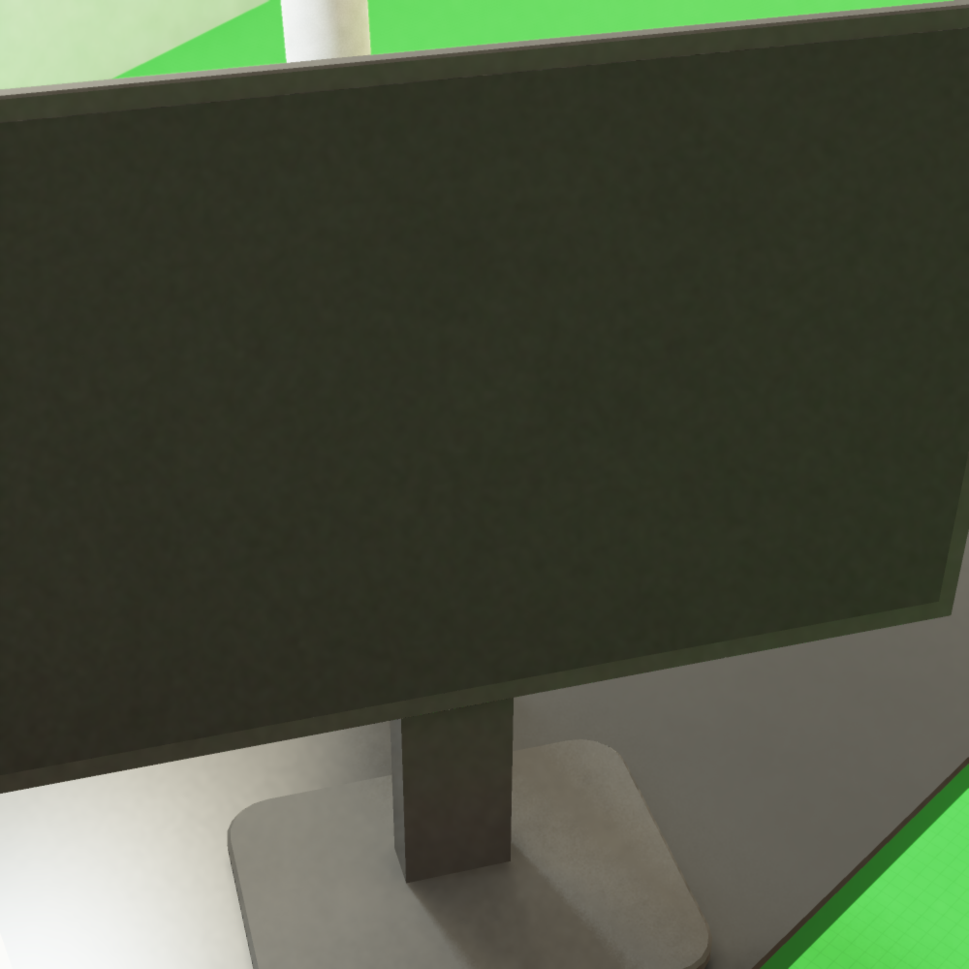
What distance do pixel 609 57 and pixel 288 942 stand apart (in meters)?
0.45

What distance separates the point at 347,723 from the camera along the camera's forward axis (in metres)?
0.76

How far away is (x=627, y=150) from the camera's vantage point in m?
0.64

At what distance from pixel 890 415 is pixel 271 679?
0.982 feet

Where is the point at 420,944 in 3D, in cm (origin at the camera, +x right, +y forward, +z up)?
(-3.1, 81.1, -22.3)

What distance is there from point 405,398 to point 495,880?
29.3 centimetres

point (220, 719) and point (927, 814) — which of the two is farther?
point (927, 814)

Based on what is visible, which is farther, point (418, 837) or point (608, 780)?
point (608, 780)

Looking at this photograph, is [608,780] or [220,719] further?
[608,780]

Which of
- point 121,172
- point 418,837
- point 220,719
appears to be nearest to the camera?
point 121,172

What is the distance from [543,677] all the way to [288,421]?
194 millimetres

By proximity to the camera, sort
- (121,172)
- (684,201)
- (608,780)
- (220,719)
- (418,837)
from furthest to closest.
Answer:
1. (608,780)
2. (418,837)
3. (220,719)
4. (684,201)
5. (121,172)

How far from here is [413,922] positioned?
822mm

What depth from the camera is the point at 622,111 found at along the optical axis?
0.63m

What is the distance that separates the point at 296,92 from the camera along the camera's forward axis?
0.59 meters

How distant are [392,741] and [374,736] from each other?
0.440 ft

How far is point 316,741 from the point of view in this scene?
0.94 meters

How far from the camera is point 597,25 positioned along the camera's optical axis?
4.74 meters

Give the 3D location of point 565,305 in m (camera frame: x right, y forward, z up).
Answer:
(0.032, 0.670, 0.072)

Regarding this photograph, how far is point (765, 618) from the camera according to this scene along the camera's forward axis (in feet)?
2.62

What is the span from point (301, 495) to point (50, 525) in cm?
10.0

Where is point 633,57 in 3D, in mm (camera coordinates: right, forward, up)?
(55, 620, 158)

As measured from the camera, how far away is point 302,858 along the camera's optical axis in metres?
0.86
